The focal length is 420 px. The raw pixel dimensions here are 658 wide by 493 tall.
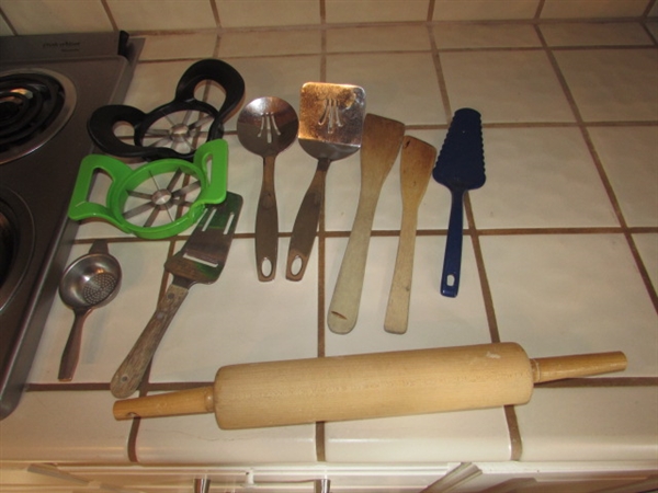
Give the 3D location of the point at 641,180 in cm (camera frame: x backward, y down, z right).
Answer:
(-52, -8, 39)

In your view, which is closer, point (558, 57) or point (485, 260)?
point (485, 260)

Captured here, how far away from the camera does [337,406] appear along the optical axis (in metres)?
0.34

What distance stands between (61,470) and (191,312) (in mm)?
233

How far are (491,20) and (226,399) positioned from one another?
71 cm

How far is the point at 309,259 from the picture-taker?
0.47 metres

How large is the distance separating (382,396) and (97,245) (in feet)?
1.20

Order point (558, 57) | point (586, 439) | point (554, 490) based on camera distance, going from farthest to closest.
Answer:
point (558, 57) > point (554, 490) > point (586, 439)

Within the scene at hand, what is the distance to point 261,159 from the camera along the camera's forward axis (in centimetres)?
55

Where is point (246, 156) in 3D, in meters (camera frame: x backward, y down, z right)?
(-0.56, -0.12, -0.11)

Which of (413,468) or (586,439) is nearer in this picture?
(586,439)

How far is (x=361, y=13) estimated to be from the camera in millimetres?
687

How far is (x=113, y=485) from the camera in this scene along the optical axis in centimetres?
55

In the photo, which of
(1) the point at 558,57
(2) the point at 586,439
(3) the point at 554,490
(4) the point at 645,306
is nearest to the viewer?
(2) the point at 586,439

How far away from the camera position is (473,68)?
25.2 inches

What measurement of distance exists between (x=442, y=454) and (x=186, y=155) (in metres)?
0.42

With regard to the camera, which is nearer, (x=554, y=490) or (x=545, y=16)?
(x=554, y=490)

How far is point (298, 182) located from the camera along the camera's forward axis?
533mm

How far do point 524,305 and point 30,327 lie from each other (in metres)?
0.50

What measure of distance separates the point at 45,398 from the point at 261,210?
0.28m

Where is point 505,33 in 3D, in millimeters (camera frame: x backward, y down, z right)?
(-688, -348, 287)

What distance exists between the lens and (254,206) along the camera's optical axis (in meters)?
0.51

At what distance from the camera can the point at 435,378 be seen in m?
0.34
